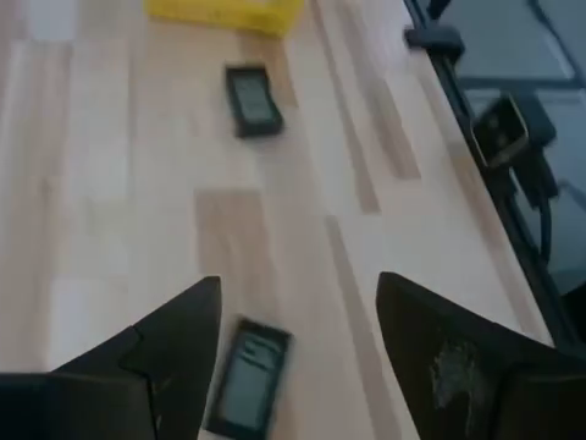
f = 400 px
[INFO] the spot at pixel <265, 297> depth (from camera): 25 cm
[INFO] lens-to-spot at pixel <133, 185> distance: 27 cm
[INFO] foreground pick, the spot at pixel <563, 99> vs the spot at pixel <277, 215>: The spot at pixel <277, 215>
